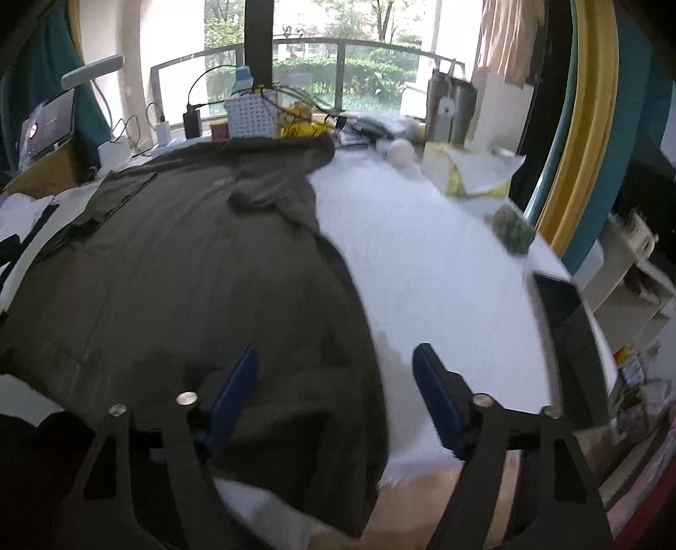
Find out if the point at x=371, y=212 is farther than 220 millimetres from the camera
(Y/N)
Y
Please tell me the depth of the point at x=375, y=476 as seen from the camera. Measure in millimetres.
110 millimetres or so.
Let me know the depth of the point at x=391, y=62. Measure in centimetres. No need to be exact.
I'd say 146 centimetres.
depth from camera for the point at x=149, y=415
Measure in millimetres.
Close to 59 millimetres.
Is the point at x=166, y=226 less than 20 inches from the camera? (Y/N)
Y
